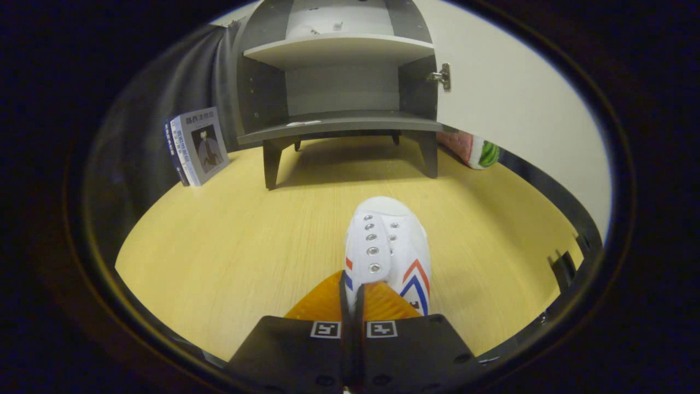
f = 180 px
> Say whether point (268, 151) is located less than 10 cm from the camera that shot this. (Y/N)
N
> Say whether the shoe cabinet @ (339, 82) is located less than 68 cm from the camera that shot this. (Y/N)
Y
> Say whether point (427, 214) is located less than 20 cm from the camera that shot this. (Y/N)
N
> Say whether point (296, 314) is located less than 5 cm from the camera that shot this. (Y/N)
N
